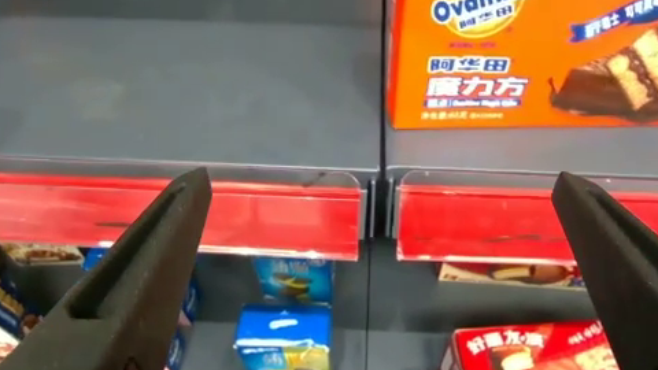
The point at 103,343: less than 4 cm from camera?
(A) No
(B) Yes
(A) No
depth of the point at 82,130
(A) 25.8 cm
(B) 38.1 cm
(A) 25.8 cm
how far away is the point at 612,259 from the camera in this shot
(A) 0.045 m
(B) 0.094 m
(B) 0.094 m
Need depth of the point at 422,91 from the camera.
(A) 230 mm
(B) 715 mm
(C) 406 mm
(A) 230 mm
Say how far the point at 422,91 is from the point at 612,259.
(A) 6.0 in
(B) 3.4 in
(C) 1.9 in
(A) 6.0 in
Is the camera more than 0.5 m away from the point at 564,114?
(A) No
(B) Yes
(A) No
